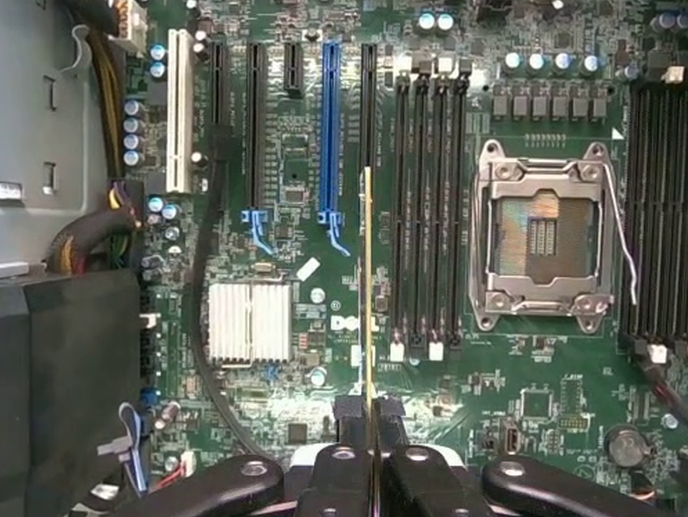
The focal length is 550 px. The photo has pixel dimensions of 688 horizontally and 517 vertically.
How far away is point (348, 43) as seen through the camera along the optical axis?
29.3cm

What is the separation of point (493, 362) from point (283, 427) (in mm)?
123

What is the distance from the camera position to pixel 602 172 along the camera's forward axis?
0.290 metres

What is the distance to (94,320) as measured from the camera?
23.6 centimetres

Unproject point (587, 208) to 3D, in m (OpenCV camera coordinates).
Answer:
(0.130, -0.027, 0.292)

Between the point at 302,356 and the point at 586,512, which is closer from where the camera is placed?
the point at 586,512

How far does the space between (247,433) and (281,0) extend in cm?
24.0

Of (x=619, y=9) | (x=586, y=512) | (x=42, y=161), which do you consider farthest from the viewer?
(x=619, y=9)

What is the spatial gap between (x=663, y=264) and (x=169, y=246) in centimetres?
26.8

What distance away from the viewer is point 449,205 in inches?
11.61

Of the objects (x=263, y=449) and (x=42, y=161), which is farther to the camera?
(x=263, y=449)

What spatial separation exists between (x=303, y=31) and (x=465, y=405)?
224mm

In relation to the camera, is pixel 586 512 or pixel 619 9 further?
pixel 619 9

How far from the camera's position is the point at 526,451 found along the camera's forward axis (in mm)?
305

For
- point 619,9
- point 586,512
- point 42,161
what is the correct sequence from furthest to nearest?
point 619,9 > point 42,161 > point 586,512

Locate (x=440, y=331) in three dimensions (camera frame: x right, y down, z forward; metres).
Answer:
(0.052, 0.040, 0.297)

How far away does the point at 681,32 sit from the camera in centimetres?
28.6

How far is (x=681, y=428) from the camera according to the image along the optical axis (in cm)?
30.1

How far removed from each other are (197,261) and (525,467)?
0.225 meters

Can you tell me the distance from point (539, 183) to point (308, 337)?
0.150 meters

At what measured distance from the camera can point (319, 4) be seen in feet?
0.961

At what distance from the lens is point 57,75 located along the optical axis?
24.6 centimetres

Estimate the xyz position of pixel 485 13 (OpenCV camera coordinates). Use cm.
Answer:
(7.4, -12.8, 28.2)
